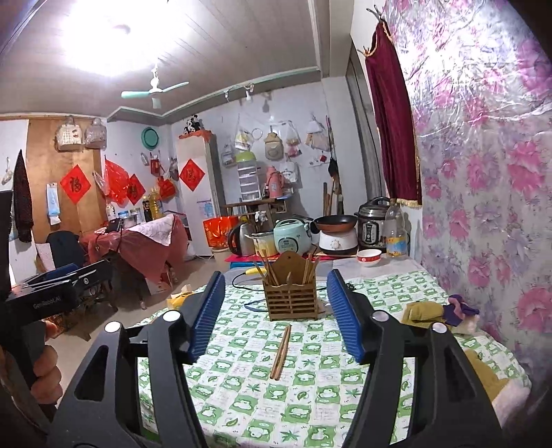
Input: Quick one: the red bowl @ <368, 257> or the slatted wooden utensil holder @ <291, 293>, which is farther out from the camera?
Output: The red bowl.
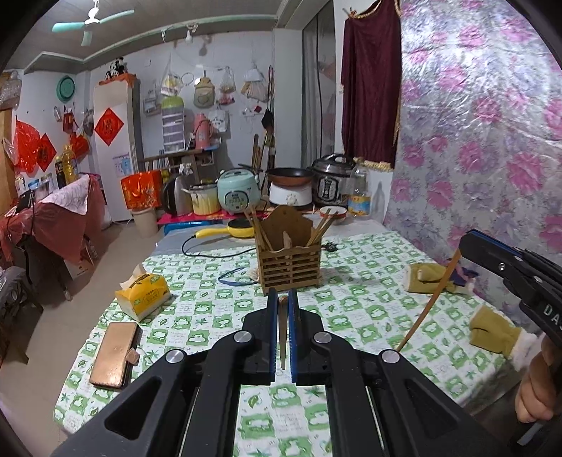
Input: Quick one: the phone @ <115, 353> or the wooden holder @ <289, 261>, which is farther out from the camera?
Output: The wooden holder.
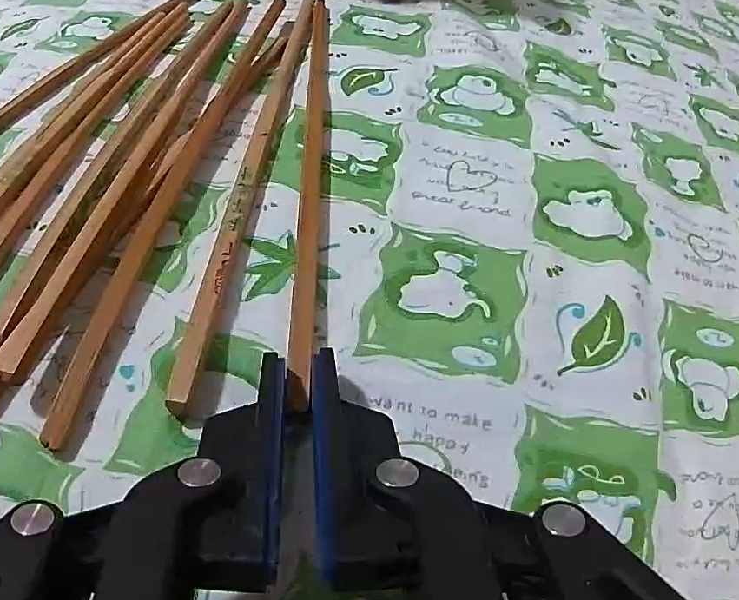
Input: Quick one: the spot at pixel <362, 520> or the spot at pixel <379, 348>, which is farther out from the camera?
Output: The spot at pixel <379, 348>.
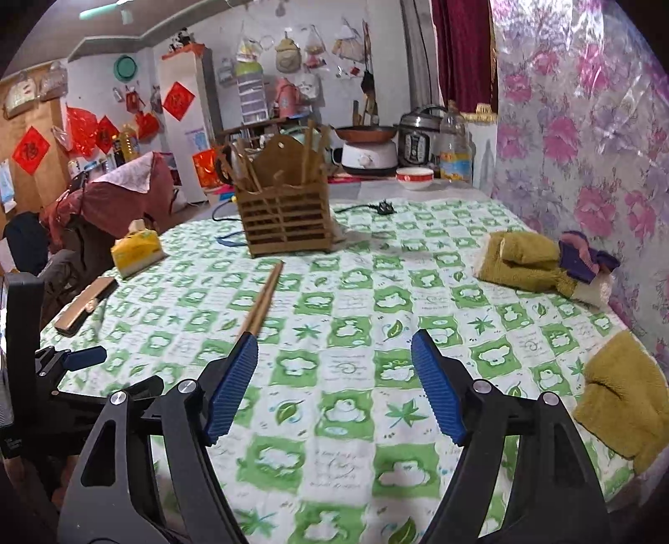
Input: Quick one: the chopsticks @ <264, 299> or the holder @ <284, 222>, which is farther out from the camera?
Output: The holder.
